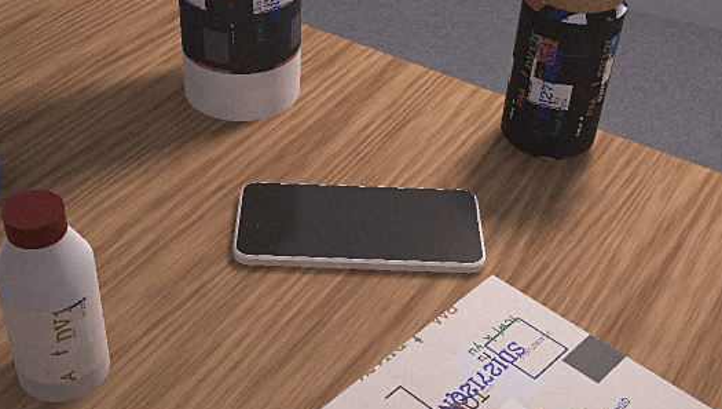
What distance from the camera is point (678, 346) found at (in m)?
0.605

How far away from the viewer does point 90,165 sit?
2.317ft

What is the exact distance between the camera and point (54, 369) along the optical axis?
529mm

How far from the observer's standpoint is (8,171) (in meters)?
0.697

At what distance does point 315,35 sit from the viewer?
0.857 metres

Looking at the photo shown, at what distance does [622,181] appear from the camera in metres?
0.724

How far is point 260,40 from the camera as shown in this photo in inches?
28.27

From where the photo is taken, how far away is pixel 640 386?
0.555m

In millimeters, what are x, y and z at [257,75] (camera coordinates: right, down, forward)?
(-73, -92, 735)

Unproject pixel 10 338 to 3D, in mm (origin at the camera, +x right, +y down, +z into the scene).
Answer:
(-183, 69, 527)

